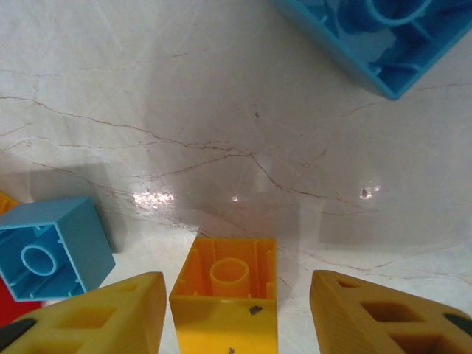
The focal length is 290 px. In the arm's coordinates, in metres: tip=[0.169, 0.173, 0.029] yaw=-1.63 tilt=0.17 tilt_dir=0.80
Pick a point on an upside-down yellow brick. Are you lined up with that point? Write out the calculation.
Upside-down yellow brick: pixel (224, 302)
Spot straight below the gripper: (237, 287)
Error right in the picture ≈ -0.002 m
Error up in the picture ≈ 0.003 m
Picture right, in the arm's axes = (cos(yaw), sin(yaw)) = (cos(-1.63), sin(-1.63)) = (-0.059, -0.998)
Picture up, in the arm's axes = (-sin(yaw), cos(yaw)) = (0.998, -0.059)
Move = error right · picture right + error up · picture up = -0.002 · (-0.059, -0.998) + 0.003 · (0.998, -0.059) = (0.003, 0.002) m
Target = tip + move = (0.169, 0.173) + (0.003, 0.002) = (0.172, 0.175) m
Distance to move = √(0.003² + 0.002²) = 0.004 m
Lined up (within 0.02 m)? 0.004 < 0.02, so yes
